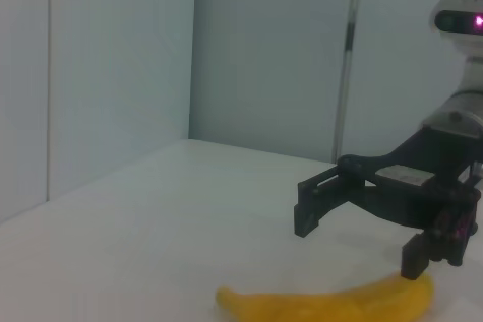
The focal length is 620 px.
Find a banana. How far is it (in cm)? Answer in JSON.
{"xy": [333, 308], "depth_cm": 46.1}
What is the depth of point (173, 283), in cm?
55.4
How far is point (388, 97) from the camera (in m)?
0.90
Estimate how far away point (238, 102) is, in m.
1.01
